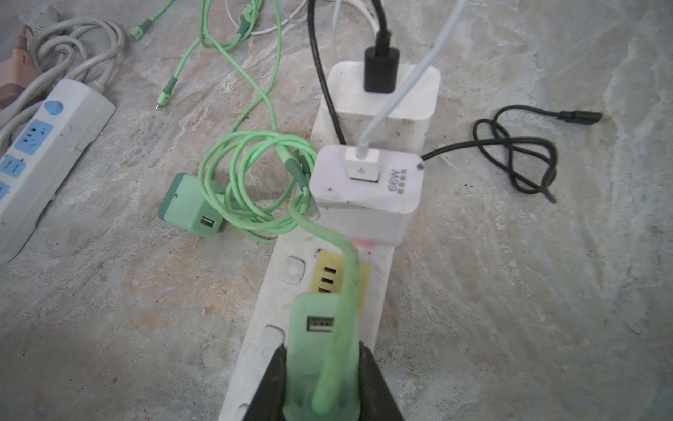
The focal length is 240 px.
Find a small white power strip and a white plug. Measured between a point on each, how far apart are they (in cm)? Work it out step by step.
Small white power strip: pixel (68, 121), depth ≈ 24.7 cm
White plug: pixel (361, 168), depth ≈ 10.5 cm
Gap in the image plane ≈ 29.5 cm
Depth gap = 24.7 - 10.5 = 14.2 cm
Distance = sqrt(gap in the image plane^2 + depth gap^2) = sqrt(29.5^2 + 14.2^2) = 32.7 cm
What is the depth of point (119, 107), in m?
0.282
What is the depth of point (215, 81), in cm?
26.7
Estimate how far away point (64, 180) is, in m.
0.262
